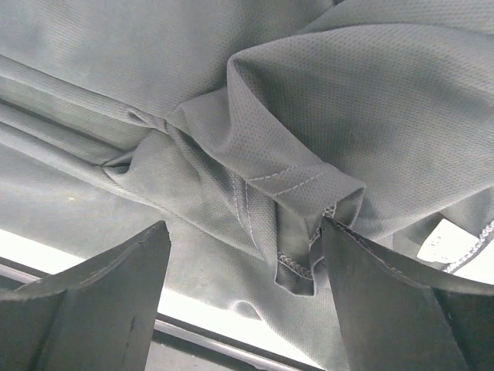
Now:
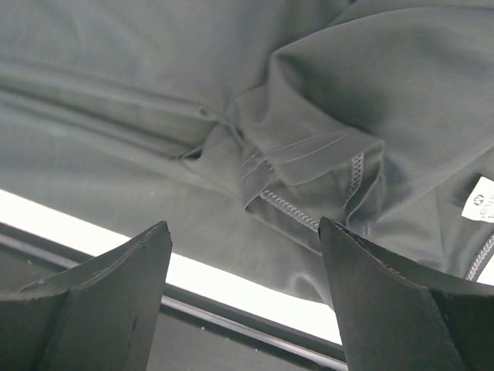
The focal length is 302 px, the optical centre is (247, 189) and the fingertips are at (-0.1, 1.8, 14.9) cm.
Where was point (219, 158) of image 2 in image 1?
[155, 172]
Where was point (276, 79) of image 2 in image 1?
[238, 90]
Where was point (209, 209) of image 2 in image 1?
[142, 222]
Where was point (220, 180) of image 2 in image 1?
[154, 196]
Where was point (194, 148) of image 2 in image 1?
[120, 154]
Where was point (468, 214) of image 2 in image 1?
[422, 255]
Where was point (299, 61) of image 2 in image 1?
[264, 72]
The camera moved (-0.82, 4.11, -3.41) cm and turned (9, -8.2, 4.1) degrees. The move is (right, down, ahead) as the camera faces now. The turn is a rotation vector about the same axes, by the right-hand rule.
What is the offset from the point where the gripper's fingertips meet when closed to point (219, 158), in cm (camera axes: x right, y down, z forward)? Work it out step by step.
Match in image 1: (155, 172)
Lens distortion: small
Without the rotation = (155, 172) rotated by (-9, 8.2, -4.1) degrees = (201, 224)
Parallax in y = 224 − 158 = 66 px
Pixels from centre = 224 − 189 = 35 px
Depth = (focal length × move down − pixels from centre × move ahead) / parallax = (302 × 4.11 − 35 × (-3.41)) / 66 = (1241.22 − (-119.35)) / 66 = 1360.57 / 66 = 20.6 cm
Right of the camera = (x − centre x) × depth / focal length = (219 − 247) × 20.6 / 302 = -1.9 cm
Down from the camera = (y − centre y) × depth / focal length = (158 − 189) × 20.6 / 302 = -2.1 cm
From the fingertips = (right, down, depth) − fingertips = (-1.9, -2.1, 20.6) − (-0.1, 1.8, 14.9) = (-1.8, -3.9, 5.7) cm
Between the fingers? no
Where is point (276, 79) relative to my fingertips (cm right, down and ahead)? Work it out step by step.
Match in image 1: (238, 90)
Lens distortion: small
Without the rotation = (238, 90) rotated by (-9, 8.2, -4.1) degrees = (276, 139)
Parallax in y = 139 − 79 = 60 px
Pixels from centre = 139 − 189 = -50 px
Depth = (focal length × move down − pixels from centre × move ahead) / parallax = (302 × 4.11 − (-50) × (-3.41)) / 60 = (1241.22 − 170.5) / 60 = 1070.72 / 60 = 17.8 cm
Right of the camera = (x − centre x) × depth / focal length = (276 − 247) × 17.8 / 302 = 1.7 cm
Down from the camera = (y − centre y) × depth / focal length = (79 − 189) × 17.8 / 302 = -6.5 cm
From the fingertips = (right, down, depth) − fingertips = (1.7, -6.5, 17.8) − (-0.1, 1.8, 14.9) = (1.8, -8.3, 2.9) cm
Between the fingers? no
